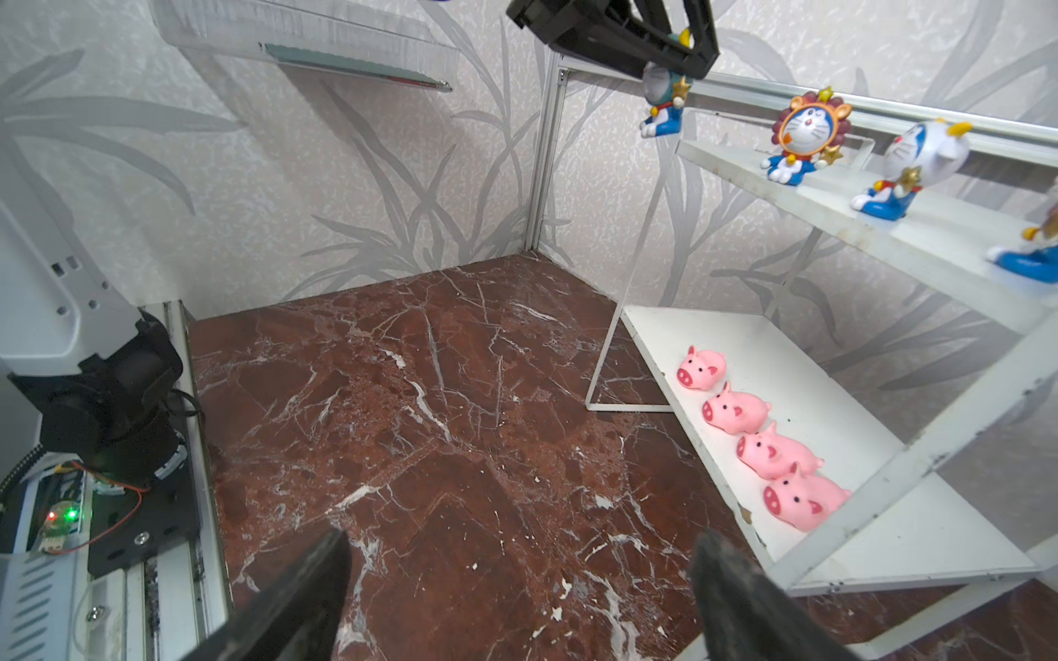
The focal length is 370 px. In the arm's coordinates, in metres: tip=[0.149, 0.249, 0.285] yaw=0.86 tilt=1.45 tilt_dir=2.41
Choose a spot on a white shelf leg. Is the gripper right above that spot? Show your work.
White shelf leg: pixel (923, 462)
Going straight down, the gripper lands: below the picture
Error right in the picture ≈ 0.177 m
Error up in the picture ≈ 0.049 m
Picture right, in the arm's axes = (cos(yaw), sin(yaw)) = (cos(0.86), sin(0.86)) = (0.652, 0.758)
Picture up, in the arm's axes = (-sin(yaw), cos(yaw)) = (-0.758, 0.652)
Move = error right × picture right + error up × picture up = 0.177 × (0.652, 0.758) + 0.049 × (-0.758, 0.652) = (0.078, 0.166) m
New position = tip + move = (0.149, 0.249) + (0.078, 0.166) = (0.227, 0.415) m
Distance to move = √(0.078² + 0.166²) = 0.183 m
Lined up (within 0.02 m)? 0.183 ≥ 0.02, so no
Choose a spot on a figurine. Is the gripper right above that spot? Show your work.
Figurine: pixel (927, 155)
Going straight down, the gripper lands: below the picture
Error right in the picture ≈ 0.192 m
Error up in the picture ≈ 0.140 m
Picture right, in the arm's axes = (cos(yaw), sin(yaw)) = (cos(0.86), sin(0.86)) = (0.652, 0.758)
Picture up, in the arm's axes = (-sin(yaw), cos(yaw)) = (-0.758, 0.652)
Move = error right × picture right + error up × picture up = 0.192 × (0.652, 0.758) + 0.140 × (-0.758, 0.652) = (0.019, 0.237) m
New position = tip + move = (0.149, 0.249) + (0.019, 0.237) = (0.168, 0.486) m
Distance to move = √(0.019² + 0.237²) = 0.238 m
Lined up (within 0.02 m)? 0.238 ≥ 0.02, so no
